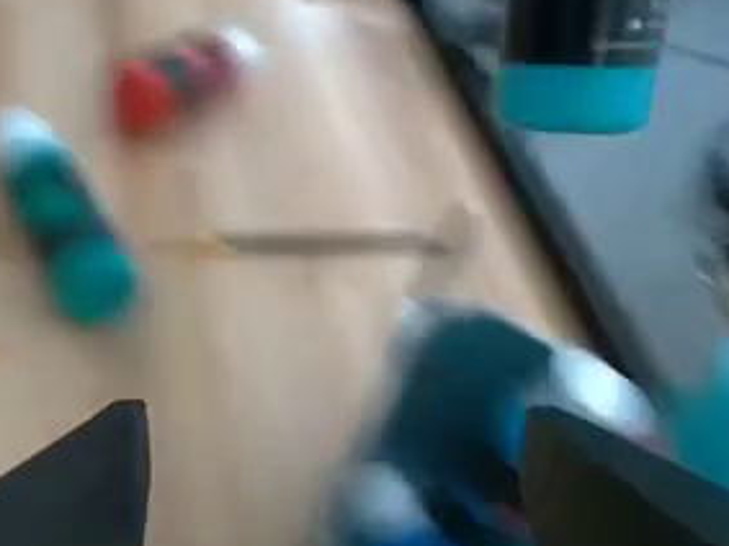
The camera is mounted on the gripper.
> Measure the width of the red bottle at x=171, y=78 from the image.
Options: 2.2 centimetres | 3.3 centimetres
3.3 centimetres
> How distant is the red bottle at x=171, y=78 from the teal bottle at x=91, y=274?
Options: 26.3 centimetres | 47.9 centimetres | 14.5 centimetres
14.5 centimetres
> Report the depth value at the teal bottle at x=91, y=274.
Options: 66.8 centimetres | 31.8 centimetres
31.8 centimetres
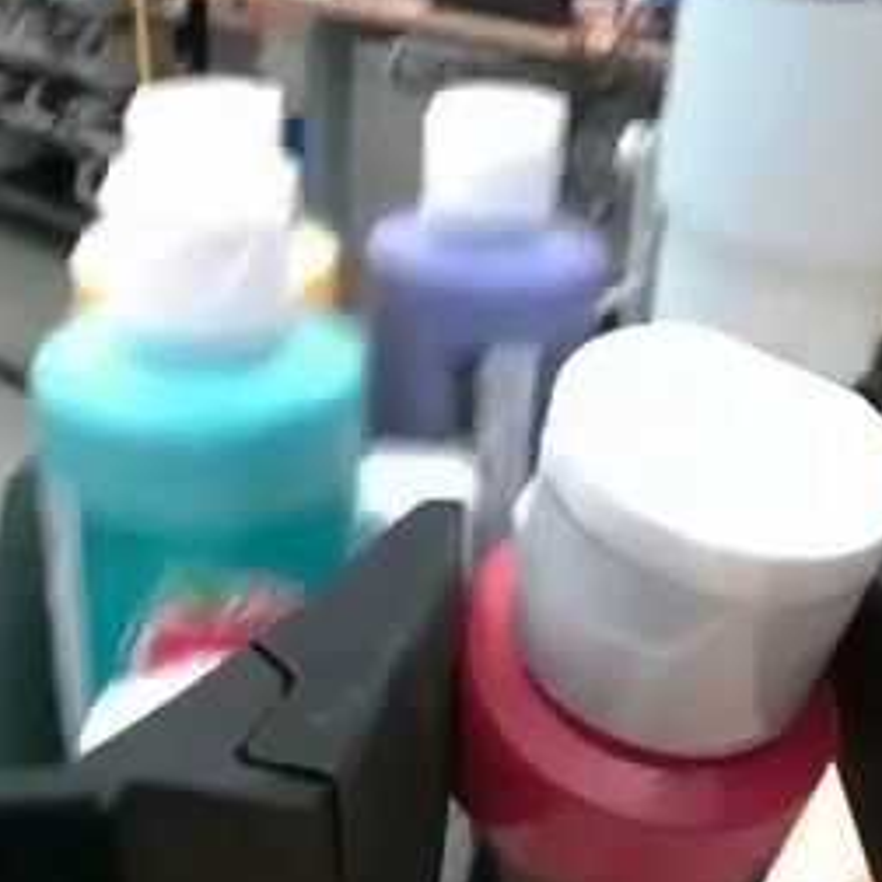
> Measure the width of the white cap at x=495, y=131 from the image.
2.8 centimetres.
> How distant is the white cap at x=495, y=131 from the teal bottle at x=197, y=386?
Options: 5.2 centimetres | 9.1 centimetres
9.1 centimetres
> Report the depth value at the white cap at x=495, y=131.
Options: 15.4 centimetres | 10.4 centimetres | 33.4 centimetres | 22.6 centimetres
22.6 centimetres
